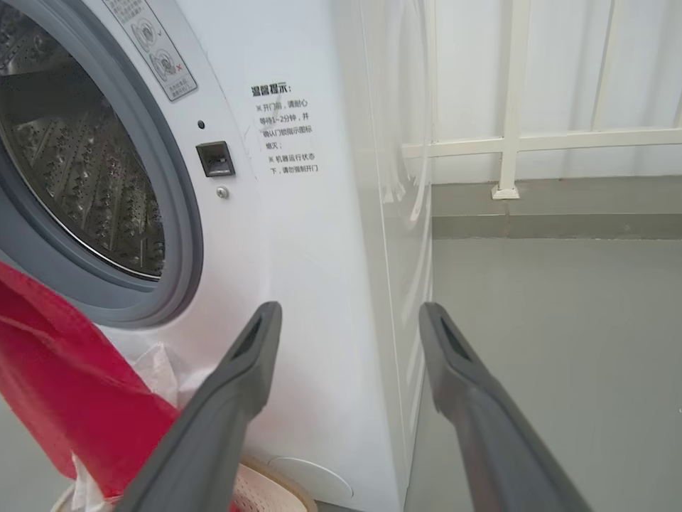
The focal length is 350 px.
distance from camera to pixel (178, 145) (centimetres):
23
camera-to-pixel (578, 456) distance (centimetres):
44
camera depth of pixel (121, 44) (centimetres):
21
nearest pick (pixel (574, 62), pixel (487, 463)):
pixel (487, 463)
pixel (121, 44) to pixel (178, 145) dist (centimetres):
6
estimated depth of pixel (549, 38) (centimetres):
91
